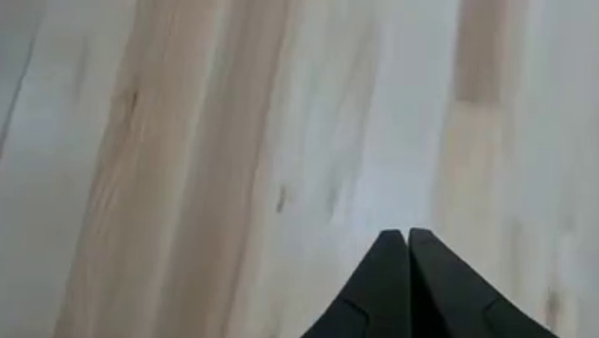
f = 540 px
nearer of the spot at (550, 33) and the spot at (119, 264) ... the spot at (119, 264)
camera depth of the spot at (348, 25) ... 11.7 inches
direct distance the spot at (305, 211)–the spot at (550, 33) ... 7.3 inches
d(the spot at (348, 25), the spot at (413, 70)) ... 1.8 inches
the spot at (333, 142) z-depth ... 11.3 inches
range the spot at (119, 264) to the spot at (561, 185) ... 9.6 inches
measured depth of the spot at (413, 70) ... 11.7 inches
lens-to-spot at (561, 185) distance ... 11.7 inches
